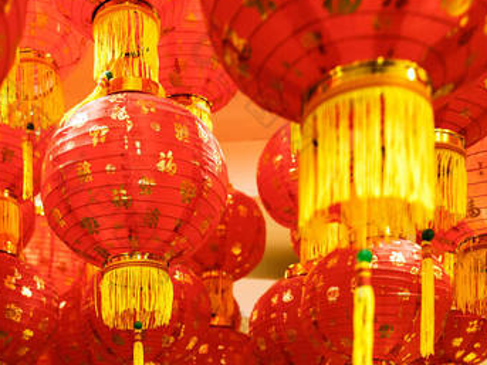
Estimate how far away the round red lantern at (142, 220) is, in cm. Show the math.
Edge pixels: (130, 92), (130, 330)
Real size ≈ 36.5 cm
Size in the image = 330 - 92 = 238 px
Focal length ≈ 890 px
Distance from the camera = focal length * real size / size in the image = 890 * 36.5 / 238 = 136.5 cm
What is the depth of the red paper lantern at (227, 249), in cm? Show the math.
Edge pixels: (261, 209), (211, 314)
Real size ≈ 29.4 cm
Size in the image = sqrt((261 - 211)^2 + (314 - 209)^2) = 116 px
Distance from the camera = focal length * real size / size in the image = 890 * 29.4 / 116 = 225.6 cm
